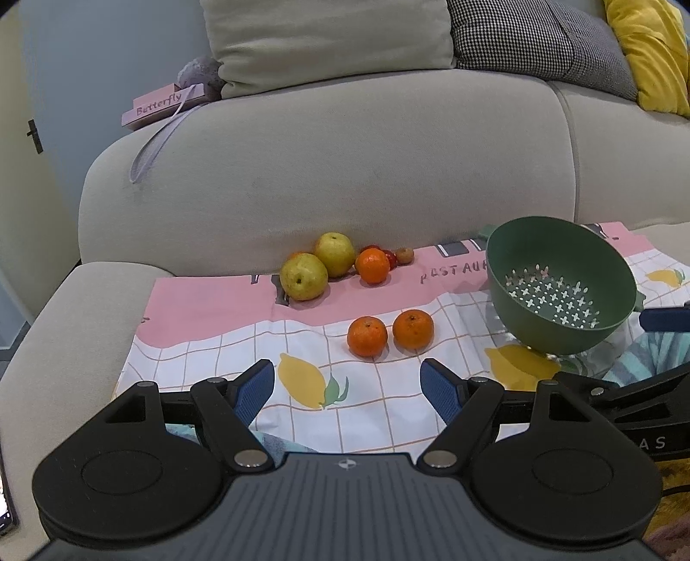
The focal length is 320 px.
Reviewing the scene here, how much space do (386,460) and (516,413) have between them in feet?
0.169

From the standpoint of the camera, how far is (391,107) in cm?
43.5

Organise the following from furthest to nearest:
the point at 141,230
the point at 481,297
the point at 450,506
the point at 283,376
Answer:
the point at 141,230
the point at 481,297
the point at 283,376
the point at 450,506

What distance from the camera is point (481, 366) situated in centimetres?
30.9

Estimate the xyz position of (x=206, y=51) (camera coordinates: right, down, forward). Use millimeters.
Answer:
(-286, -471, 476)

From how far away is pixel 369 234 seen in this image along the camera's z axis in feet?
1.612

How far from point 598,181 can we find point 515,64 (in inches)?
10.72

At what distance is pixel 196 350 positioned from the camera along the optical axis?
0.361 metres

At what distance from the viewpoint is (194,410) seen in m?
0.086

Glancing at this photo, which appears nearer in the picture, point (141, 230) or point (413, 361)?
point (413, 361)

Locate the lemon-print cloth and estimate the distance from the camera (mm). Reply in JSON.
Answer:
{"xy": [380, 401], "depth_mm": 303}

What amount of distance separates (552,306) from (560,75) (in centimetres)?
47.1

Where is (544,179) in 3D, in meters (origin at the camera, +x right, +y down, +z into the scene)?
(0.339, -0.184, 0.466)

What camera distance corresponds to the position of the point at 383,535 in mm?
41

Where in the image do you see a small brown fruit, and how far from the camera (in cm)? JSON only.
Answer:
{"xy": [404, 255], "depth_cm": 46.2}

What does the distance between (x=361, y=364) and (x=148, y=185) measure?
0.451 meters

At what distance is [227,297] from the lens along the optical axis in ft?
1.481

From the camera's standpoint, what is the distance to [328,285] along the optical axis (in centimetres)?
45.0

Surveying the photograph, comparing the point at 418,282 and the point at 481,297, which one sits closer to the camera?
the point at 481,297

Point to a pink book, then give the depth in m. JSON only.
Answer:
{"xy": [161, 105], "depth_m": 0.464}
